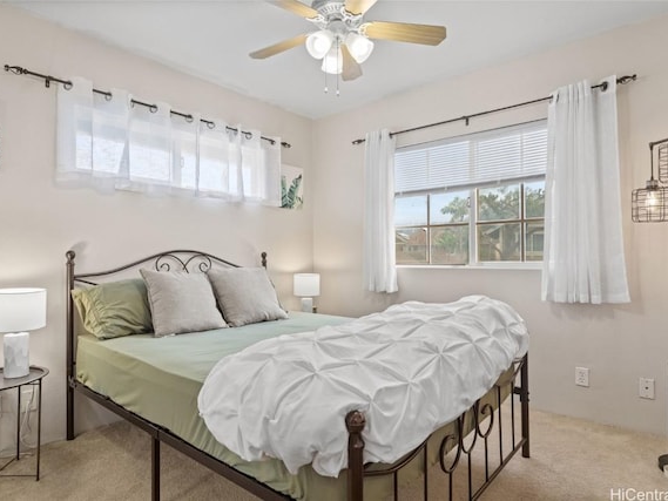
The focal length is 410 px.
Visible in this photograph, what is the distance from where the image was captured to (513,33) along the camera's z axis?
9.29ft

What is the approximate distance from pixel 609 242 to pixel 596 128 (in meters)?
0.79

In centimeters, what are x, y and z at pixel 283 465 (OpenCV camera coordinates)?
(-16, 67, 126)

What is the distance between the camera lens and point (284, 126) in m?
4.24

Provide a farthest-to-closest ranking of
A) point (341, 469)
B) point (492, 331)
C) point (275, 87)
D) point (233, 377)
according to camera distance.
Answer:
point (275, 87), point (492, 331), point (233, 377), point (341, 469)

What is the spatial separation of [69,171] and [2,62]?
0.71 m

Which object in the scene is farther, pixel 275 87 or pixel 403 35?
pixel 275 87

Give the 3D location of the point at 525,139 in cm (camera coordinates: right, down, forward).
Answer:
(150, -88, 320)

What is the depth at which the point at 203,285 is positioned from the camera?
284 centimetres

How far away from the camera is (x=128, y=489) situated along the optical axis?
2.04 m

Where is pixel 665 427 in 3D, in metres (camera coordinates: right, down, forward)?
(2.14, 1.14, 2.64)

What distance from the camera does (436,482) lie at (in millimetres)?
2100

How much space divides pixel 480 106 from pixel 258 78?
1892 mm

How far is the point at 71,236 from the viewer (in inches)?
106

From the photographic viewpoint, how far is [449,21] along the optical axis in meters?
2.67

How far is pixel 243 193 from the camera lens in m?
3.72

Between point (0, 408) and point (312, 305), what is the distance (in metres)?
2.54

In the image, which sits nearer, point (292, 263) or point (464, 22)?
point (464, 22)

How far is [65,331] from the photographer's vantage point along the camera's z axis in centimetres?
267

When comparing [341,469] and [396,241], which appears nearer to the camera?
[341,469]

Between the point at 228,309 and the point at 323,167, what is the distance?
215 cm

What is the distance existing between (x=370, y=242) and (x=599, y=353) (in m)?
2.00

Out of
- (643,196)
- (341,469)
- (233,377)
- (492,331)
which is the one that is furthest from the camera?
(643,196)
